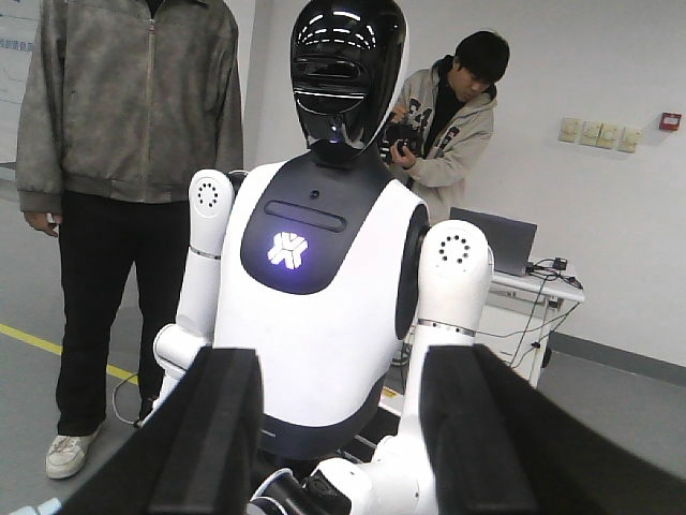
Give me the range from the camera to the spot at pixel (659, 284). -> 124.7 in
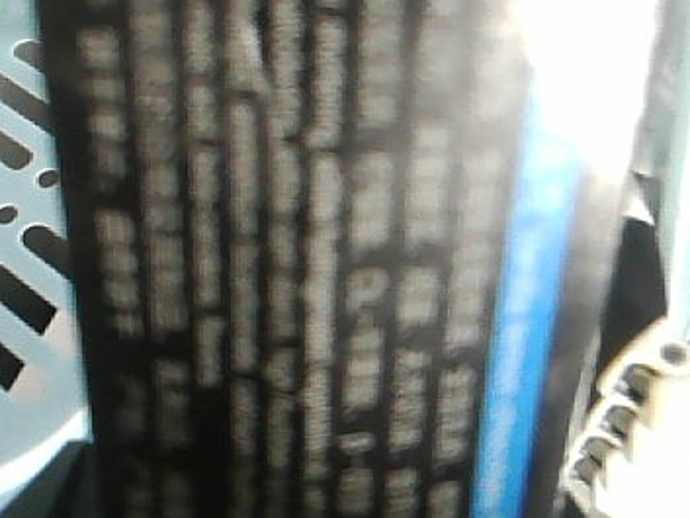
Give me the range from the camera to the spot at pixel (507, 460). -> 2.8 in
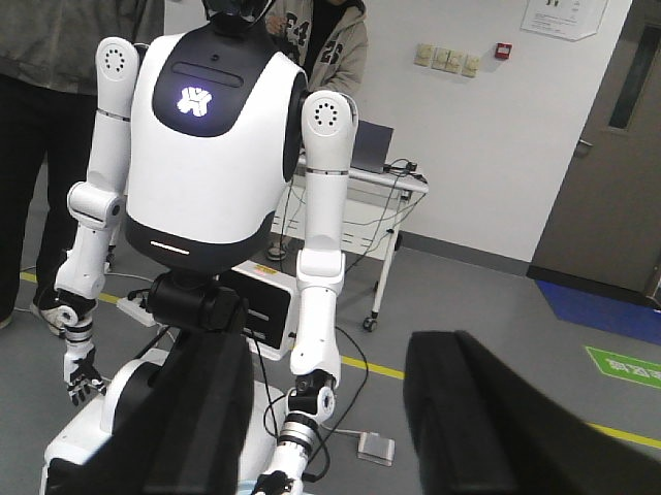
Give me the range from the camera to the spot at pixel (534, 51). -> 132.0 in
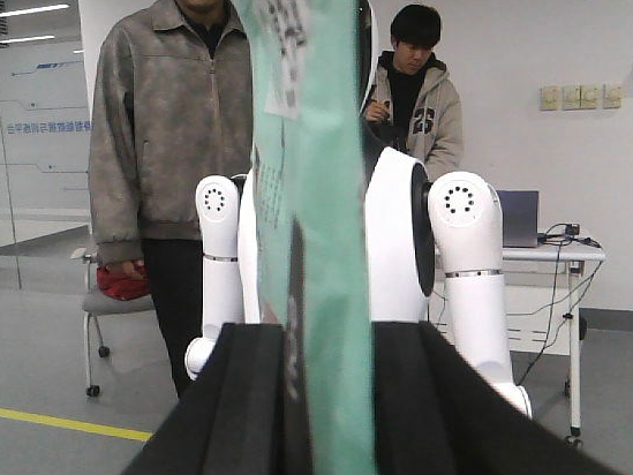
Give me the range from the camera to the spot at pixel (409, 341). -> 3.9 in
